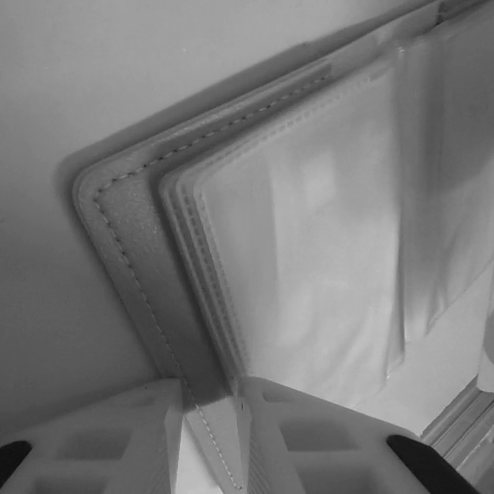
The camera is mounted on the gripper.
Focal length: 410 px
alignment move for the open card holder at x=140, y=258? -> Left 1.3 cm, up 3.7 cm.
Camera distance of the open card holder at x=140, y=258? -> ~7.6 cm.
